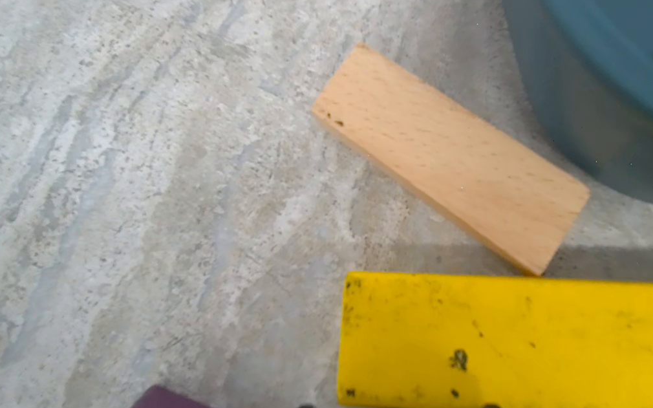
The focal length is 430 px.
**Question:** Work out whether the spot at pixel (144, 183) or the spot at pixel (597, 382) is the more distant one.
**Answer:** The spot at pixel (144, 183) is deeper.

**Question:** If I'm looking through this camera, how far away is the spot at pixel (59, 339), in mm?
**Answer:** Its depth is about 150mm.

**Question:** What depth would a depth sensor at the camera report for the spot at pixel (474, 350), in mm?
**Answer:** Roughly 98mm from the viewpoint.

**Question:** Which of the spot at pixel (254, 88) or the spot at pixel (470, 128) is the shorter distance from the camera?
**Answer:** Looks like the spot at pixel (470, 128).

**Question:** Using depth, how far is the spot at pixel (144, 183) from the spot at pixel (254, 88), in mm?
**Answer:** It's about 45mm.

